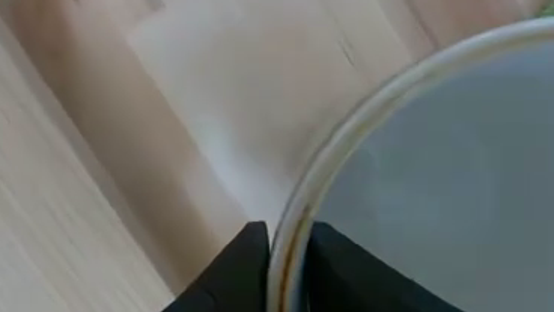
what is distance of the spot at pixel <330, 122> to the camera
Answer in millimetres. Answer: 200
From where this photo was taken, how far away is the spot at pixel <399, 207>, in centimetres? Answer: 10.9
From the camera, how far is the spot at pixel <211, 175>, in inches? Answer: 8.0
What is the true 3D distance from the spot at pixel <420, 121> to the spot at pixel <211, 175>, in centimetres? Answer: 11.6
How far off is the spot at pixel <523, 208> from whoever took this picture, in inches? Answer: 4.4
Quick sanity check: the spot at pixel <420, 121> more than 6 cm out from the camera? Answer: Yes
